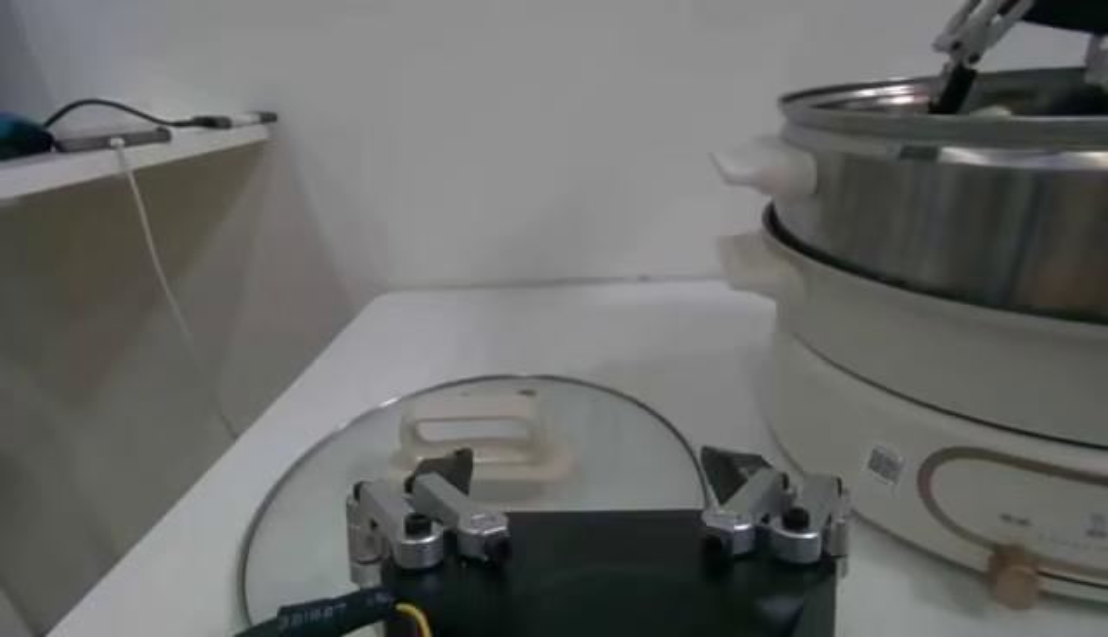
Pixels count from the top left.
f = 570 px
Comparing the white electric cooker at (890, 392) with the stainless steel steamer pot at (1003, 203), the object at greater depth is the white electric cooker.
